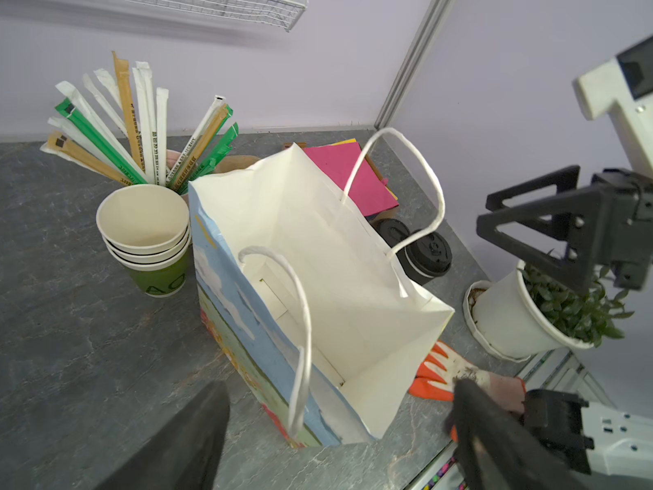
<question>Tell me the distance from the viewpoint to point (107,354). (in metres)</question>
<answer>That's 0.36 m.</answer>
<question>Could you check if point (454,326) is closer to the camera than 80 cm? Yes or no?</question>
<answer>yes</answer>
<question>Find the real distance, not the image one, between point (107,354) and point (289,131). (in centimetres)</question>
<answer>Best guess: 60 cm.</answer>
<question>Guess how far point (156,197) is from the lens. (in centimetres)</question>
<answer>Roughly 35 cm.</answer>
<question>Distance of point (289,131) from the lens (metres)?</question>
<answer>0.75 m, roughly.</answer>
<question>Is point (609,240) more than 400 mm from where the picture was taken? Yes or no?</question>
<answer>no</answer>
